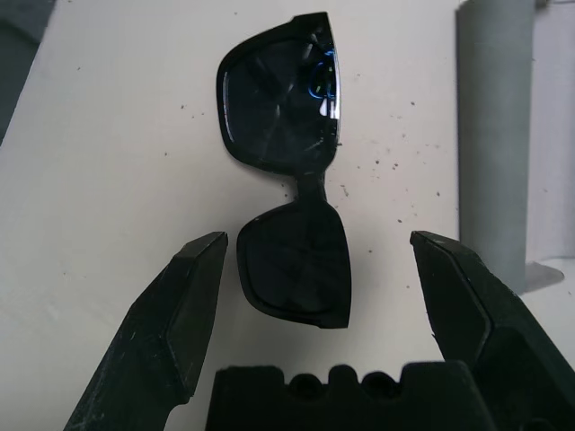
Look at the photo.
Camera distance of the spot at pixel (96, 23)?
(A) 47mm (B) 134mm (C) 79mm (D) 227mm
(B)

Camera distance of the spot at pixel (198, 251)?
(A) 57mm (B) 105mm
(B)

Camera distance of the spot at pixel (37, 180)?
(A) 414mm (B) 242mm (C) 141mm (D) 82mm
(C)

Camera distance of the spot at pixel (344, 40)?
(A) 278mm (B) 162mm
(B)

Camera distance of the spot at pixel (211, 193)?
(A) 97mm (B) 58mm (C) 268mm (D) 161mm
(D)

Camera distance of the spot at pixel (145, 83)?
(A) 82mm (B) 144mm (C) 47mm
(B)

